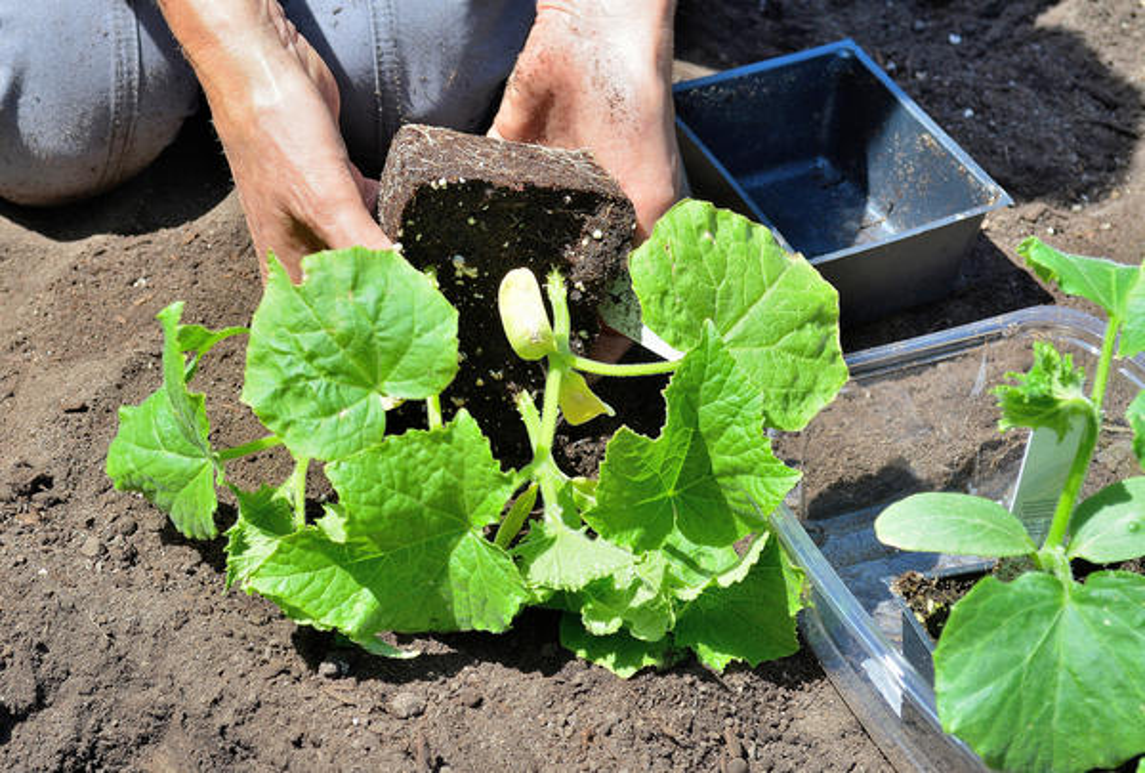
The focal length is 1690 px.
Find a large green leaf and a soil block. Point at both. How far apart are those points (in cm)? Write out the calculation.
Large green leaf: pixel (403, 543), depth ≈ 61.0 cm
Soil block: pixel (500, 235), depth ≈ 67.0 cm
Offset in the image plane ≈ 12.1 cm
Depth offset = 67.0 − 61.0 = 6.0 cm
Distance = √(offset in the image plane² + depth offset²) = √(12.1² + 6.0²) = 13.5 cm
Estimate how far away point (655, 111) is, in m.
0.764
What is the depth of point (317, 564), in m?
0.609
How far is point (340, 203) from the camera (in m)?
0.701
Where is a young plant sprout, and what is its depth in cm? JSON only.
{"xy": [479, 512], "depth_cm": 60.9}
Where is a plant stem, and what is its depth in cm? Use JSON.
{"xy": [1084, 443], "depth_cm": 56.9}
